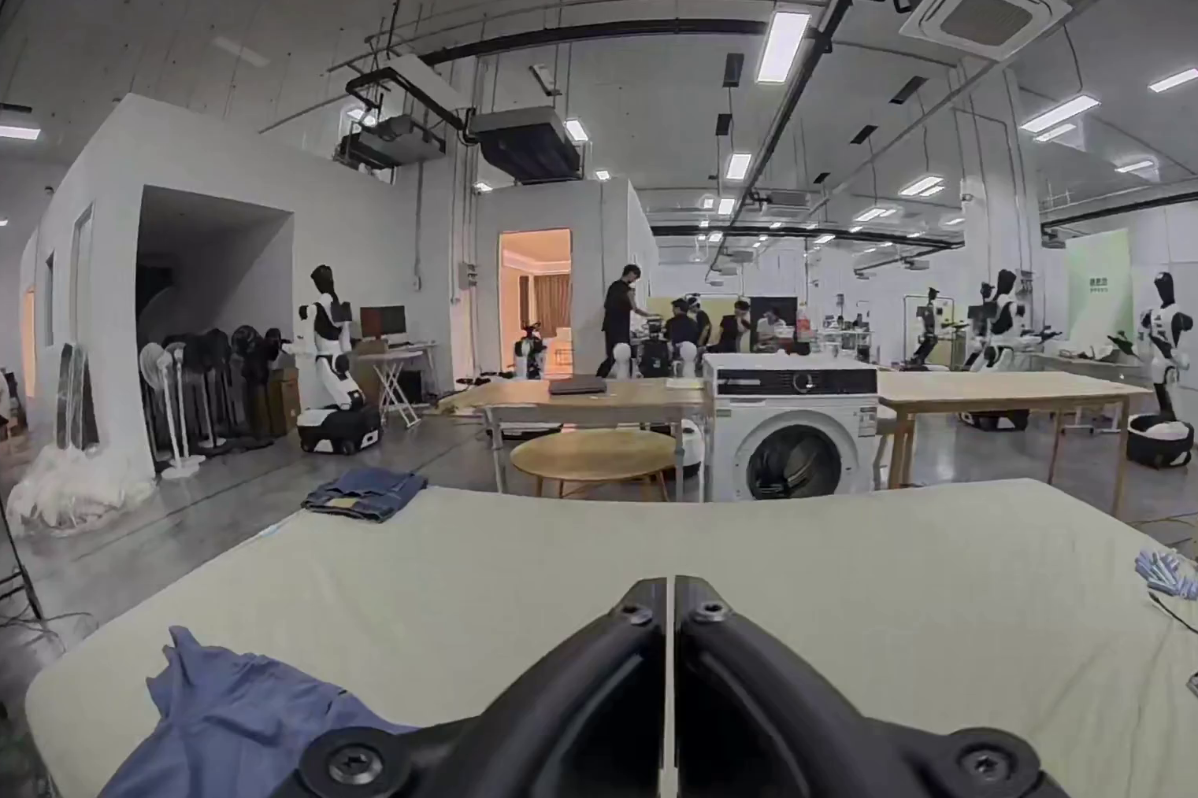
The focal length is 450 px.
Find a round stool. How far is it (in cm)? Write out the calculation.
Position in the image: (584, 459)
Endpoints: (510, 462), (673, 464)
Apparent size = √((673 - 510)² + (464 - 462)²) = 163 px
Physical size ≈ 67.7 cm
Distance = focal length × physical size / apparent size = 450 × 67.7 / 163 = 186.9 cm
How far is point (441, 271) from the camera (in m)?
5.518
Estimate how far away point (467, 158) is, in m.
5.578
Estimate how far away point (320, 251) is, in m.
3.929
